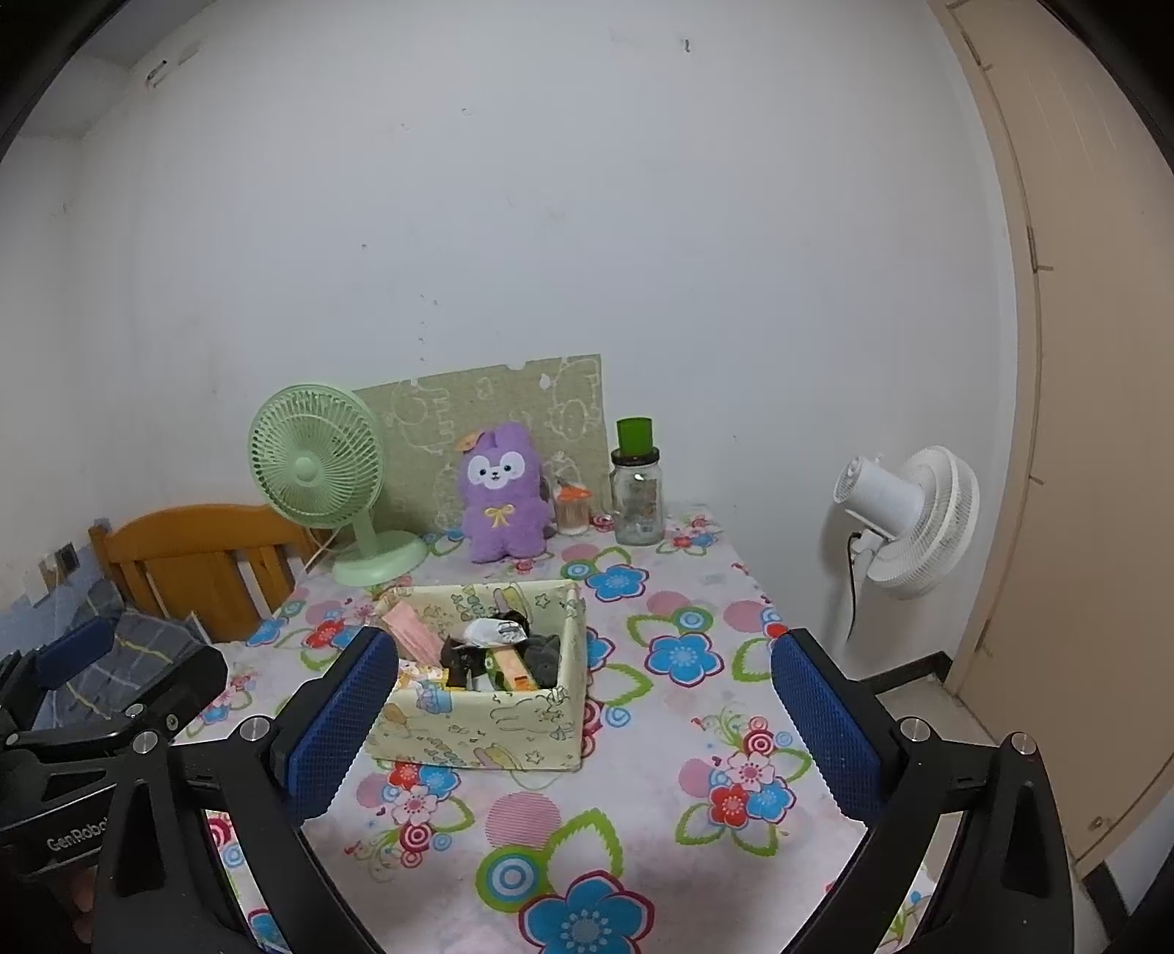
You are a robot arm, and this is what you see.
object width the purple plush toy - 4.8 inches
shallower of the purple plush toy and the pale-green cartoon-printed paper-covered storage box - the pale-green cartoon-printed paper-covered storage box
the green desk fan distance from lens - 20.5 inches
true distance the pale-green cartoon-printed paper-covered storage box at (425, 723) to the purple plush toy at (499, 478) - 17.1 inches
